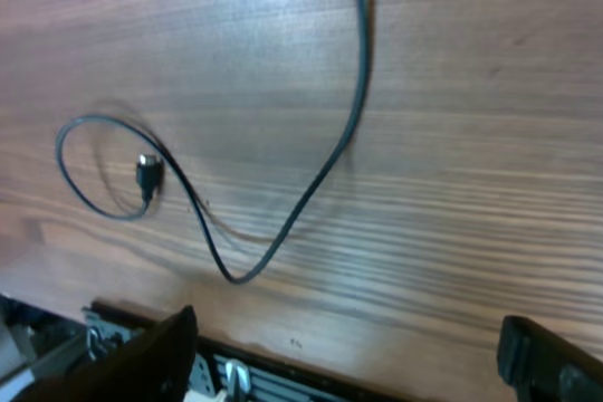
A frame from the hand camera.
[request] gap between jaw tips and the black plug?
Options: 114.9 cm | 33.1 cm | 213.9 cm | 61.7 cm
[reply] 33.1 cm
